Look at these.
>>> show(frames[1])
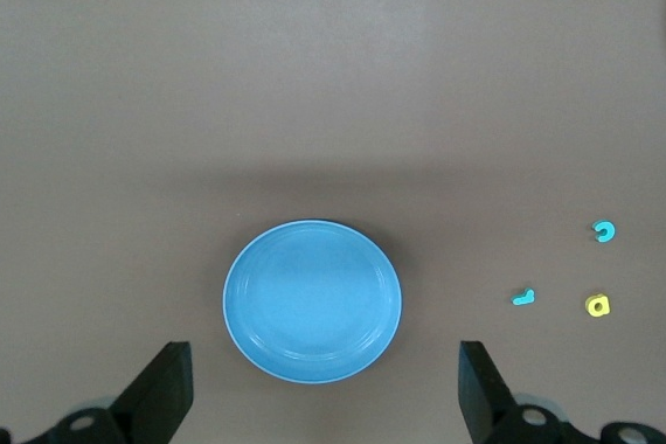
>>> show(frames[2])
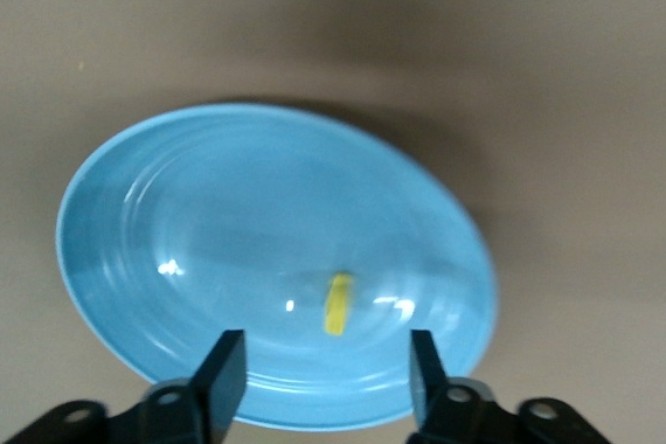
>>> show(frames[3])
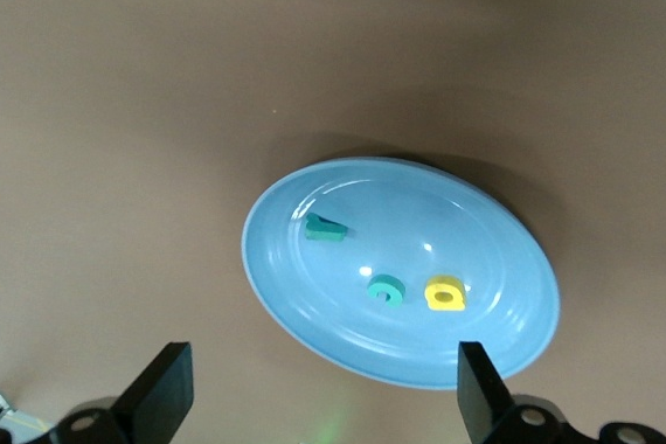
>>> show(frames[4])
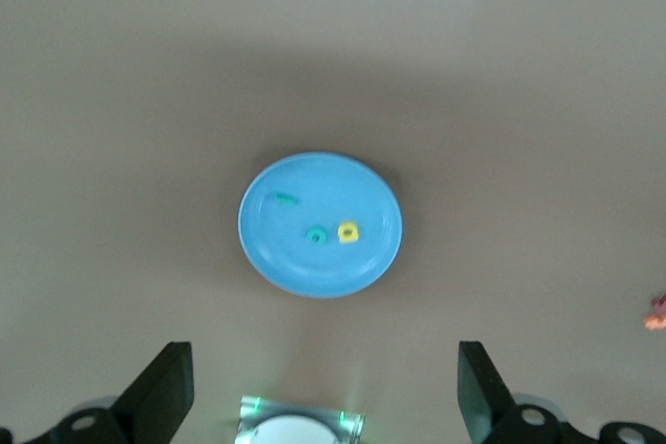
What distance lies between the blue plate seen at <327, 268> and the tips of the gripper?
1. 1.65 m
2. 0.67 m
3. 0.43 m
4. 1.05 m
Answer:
3
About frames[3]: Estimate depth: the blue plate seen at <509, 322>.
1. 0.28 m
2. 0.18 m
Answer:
1
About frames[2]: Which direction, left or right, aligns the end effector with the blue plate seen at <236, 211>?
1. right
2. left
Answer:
2
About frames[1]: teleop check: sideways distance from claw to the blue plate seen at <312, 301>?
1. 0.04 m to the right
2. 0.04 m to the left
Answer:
2
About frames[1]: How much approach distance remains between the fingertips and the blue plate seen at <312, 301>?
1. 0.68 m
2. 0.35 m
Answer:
2
